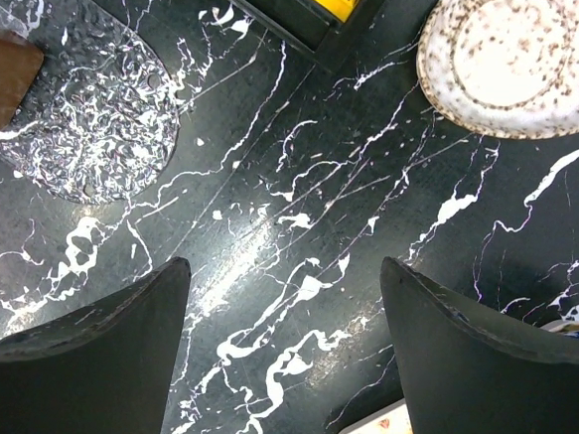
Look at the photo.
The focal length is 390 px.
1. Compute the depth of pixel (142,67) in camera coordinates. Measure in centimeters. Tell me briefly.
Around 23.9 cm.
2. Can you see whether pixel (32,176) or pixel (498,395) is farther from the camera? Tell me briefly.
Farther: pixel (32,176)
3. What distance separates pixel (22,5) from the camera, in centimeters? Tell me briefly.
Maybe 23.3 cm.
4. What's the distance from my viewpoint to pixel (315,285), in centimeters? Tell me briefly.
26.9 cm, roughly.
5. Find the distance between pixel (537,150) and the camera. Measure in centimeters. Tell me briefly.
Pixel (537,150) sits about 24.3 cm away.
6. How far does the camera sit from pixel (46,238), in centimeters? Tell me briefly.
Close to 26.8 cm.
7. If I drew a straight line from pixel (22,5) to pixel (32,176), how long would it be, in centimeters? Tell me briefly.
Straight line: 10.4 cm.
